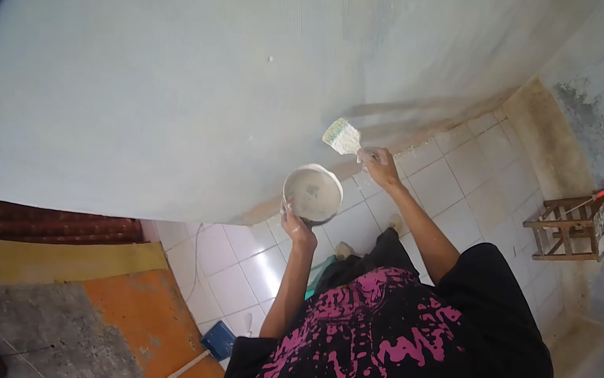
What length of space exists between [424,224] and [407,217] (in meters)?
0.039

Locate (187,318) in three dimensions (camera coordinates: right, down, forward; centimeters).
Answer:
(-80.0, 88.0, 134.6)

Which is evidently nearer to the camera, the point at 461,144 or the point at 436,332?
the point at 436,332

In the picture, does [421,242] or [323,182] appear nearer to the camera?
[421,242]

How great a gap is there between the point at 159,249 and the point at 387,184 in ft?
5.217

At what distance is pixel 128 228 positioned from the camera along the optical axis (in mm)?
1355

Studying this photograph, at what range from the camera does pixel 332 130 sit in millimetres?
545

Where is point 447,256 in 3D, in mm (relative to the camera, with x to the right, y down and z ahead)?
(273, 128, 380)

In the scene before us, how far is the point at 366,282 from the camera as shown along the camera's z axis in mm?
391

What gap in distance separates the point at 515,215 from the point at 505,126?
62.4cm

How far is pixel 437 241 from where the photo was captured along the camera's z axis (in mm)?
402

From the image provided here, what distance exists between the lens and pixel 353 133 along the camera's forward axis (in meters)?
0.537

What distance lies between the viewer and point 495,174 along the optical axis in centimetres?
115.5

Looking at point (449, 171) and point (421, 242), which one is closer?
point (421, 242)

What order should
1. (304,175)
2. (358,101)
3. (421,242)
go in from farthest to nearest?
(304,175)
(358,101)
(421,242)

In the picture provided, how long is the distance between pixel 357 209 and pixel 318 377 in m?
1.223

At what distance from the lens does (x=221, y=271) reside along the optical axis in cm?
144.5

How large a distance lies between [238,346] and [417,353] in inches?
12.96

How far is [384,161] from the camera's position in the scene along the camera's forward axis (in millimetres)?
499

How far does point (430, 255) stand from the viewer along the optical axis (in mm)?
400

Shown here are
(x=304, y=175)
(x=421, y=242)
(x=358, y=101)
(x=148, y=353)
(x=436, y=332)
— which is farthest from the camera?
(x=148, y=353)

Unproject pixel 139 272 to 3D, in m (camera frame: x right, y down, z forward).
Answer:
(-1.020, 0.508, 1.179)

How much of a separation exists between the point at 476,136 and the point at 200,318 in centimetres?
223.7
